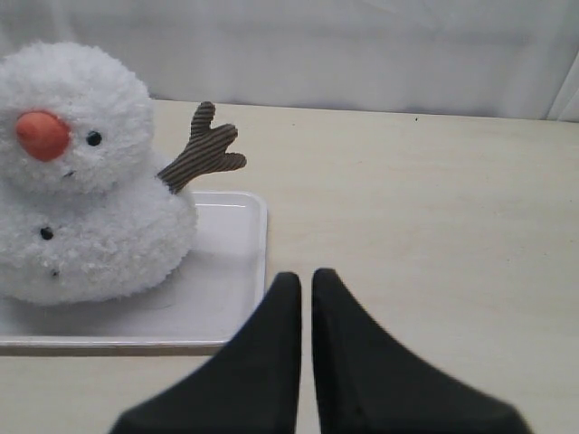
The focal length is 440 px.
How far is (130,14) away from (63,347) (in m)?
0.492

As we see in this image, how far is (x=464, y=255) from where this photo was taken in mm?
421

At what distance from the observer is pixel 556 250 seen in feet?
1.419

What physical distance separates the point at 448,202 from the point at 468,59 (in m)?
0.274

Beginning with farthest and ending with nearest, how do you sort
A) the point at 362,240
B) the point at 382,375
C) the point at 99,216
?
the point at 362,240
the point at 99,216
the point at 382,375

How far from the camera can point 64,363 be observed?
0.308 metres

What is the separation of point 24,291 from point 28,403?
0.072m

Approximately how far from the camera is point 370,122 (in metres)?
0.665

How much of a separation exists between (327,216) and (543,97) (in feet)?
1.457

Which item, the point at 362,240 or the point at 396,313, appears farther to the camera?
the point at 362,240

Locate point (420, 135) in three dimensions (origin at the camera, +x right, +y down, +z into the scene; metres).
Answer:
(0.187, -0.091, 0.636)

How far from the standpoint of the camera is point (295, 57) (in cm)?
66.3

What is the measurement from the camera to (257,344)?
7.8cm

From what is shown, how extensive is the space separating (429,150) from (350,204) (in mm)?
181

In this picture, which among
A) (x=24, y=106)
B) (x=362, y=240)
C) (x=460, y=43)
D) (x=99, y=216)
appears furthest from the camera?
(x=460, y=43)

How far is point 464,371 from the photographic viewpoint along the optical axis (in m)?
0.317

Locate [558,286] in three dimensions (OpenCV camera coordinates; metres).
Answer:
(0.235, 0.076, 0.391)

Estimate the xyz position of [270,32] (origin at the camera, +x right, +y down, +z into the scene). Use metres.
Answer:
(-0.025, -0.240, 0.644)

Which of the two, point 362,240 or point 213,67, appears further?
point 213,67

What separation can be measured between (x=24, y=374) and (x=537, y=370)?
35.4 centimetres

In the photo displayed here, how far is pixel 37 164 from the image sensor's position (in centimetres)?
24.5

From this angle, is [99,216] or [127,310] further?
[127,310]

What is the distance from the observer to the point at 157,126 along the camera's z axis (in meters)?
0.627
